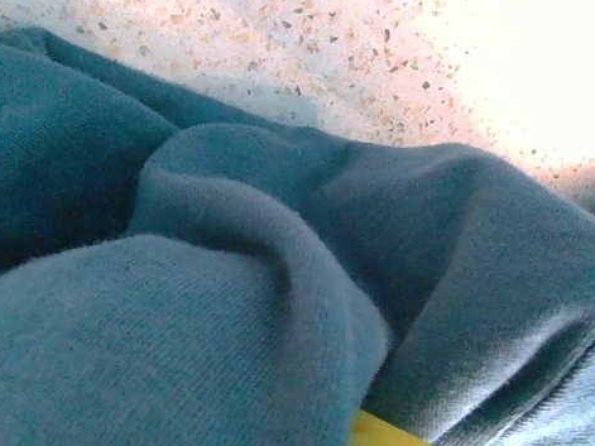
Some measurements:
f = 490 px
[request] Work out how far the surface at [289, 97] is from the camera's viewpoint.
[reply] Approximately 15.7 cm.
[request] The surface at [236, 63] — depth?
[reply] Approximately 14.5 cm.
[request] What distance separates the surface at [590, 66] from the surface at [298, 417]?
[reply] I'd say 22.4 cm.
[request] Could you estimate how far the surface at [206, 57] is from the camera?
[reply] Close to 14.0 cm.
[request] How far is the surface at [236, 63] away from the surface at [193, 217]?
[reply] Roughly 7.4 cm in a straight line.
